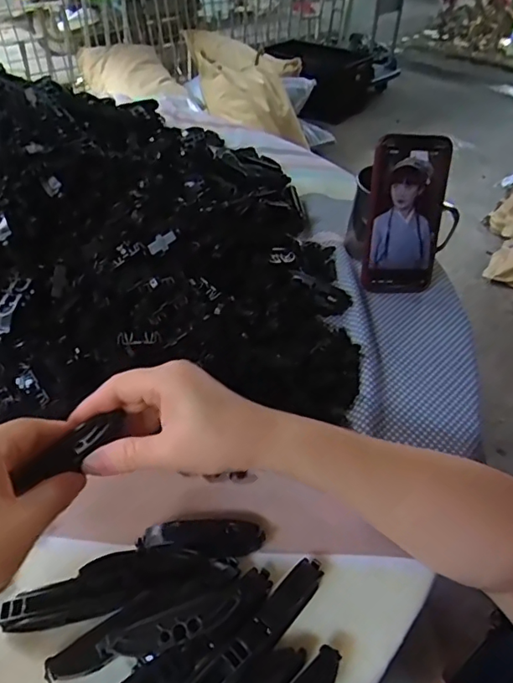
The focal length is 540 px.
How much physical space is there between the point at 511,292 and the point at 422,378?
189.6 cm

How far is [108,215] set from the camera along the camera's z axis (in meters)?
0.48

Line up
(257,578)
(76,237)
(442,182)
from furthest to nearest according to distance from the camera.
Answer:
(442,182)
(76,237)
(257,578)

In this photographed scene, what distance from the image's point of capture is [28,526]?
0.26 metres

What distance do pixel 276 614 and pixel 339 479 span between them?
0.09m

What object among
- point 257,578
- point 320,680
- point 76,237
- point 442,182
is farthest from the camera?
point 442,182

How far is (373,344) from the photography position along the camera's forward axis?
1.695ft

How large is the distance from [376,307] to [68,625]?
0.40 meters

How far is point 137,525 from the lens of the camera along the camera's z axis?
1.204ft

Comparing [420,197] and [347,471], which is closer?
[347,471]

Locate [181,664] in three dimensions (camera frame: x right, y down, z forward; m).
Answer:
(-0.040, 0.173, 0.289)

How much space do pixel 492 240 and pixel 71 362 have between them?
7.718 ft

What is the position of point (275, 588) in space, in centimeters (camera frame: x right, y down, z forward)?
(1.2, 15.4, 33.5)

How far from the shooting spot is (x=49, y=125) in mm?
500

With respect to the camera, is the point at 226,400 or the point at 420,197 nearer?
the point at 226,400

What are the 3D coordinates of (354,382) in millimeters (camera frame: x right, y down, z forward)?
(85, 36, 472)

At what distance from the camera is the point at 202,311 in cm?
43.0

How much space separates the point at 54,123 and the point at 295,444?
387 mm

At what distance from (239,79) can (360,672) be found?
7.817 feet

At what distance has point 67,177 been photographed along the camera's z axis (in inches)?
19.04

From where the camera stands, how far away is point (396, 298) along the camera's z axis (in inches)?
23.29

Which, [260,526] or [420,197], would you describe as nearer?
[260,526]

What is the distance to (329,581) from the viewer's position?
34.7cm
